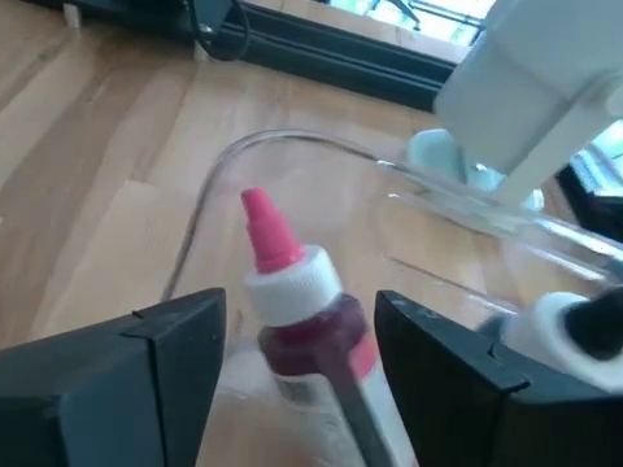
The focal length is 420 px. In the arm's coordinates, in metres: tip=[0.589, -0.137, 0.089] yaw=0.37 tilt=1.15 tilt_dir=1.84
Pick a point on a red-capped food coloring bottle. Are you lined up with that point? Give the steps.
Red-capped food coloring bottle: at (297, 305)
Where the gripper would land, going straight down: (295, 328)
Error right in the picture ≈ 0.000 m
Error up in the picture ≈ 0.004 m
Picture right, in the arm's axes = (cos(yaw), sin(yaw)) = (cos(0.37), sin(0.37)) = (0.932, 0.362)
Picture up, in the arm's axes = (-sin(yaw), cos(yaw)) = (-0.362, 0.932)
Move = error right · picture right + error up · picture up = 0.000 · (0.932, 0.362) + 0.004 · (-0.362, 0.932) = (-0.001, 0.004) m
Goal = tip + move = (0.589, -0.137) + (-0.001, 0.004) = (0.588, -0.133) m
Distance to move = √((-0.001)² + 0.004²) = 0.004 m
Lined up (within 0.02 m)? 0.004 < 0.02, so yes
